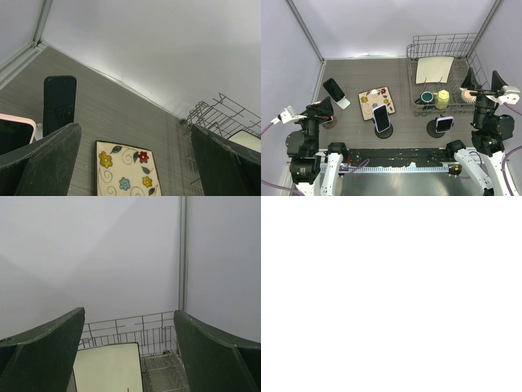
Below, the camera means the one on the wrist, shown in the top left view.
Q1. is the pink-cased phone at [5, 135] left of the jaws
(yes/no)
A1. Yes.

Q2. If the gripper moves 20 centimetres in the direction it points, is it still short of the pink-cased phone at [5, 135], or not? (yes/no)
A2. No.

